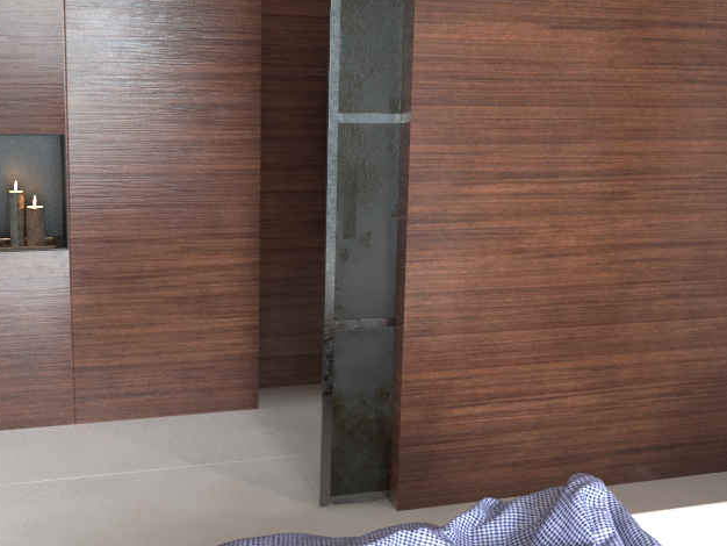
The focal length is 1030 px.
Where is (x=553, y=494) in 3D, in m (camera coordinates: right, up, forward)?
(0.47, -0.55, 2.58)

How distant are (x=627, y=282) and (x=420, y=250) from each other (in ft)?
2.87

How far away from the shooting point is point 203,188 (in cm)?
458

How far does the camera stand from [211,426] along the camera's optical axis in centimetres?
463

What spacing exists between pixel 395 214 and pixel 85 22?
5.40 ft

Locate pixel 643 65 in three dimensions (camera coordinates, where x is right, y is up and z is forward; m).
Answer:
(1.03, 0.76, 3.78)

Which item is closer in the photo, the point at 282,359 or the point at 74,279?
the point at 74,279

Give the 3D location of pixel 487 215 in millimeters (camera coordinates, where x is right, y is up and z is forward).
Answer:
(445, 208, 3697)

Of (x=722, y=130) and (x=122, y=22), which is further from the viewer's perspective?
(x=122, y=22)

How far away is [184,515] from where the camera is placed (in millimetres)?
3734

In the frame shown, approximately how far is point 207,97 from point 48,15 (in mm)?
742

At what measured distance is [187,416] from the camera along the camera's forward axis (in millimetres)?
4748

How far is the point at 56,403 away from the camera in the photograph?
4.56 m

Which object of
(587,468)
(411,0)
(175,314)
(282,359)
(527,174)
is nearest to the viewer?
(411,0)

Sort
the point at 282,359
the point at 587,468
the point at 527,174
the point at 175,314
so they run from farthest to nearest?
the point at 282,359
the point at 175,314
the point at 587,468
the point at 527,174

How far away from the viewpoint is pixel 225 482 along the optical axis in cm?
403

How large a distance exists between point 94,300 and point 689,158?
8.41ft

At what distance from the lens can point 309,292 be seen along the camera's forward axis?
5160 mm

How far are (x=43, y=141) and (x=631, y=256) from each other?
265cm

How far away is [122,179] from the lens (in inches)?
175

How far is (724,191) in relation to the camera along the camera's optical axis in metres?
4.01

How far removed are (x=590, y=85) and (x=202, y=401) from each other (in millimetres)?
2285

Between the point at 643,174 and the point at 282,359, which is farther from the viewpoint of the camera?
the point at 282,359
